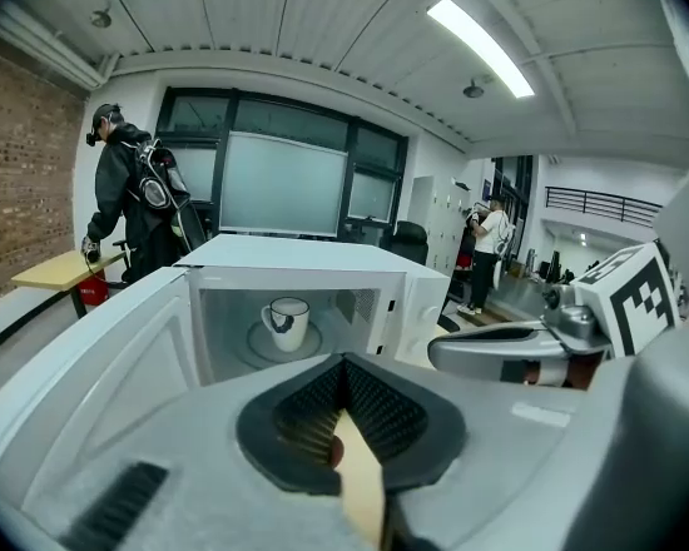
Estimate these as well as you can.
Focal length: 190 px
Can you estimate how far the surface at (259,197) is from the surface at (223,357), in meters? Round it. About 2.3 metres.
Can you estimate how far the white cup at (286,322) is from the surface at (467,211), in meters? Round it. About 3.2 metres.
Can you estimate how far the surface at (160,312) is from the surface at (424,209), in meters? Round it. About 2.7 metres.
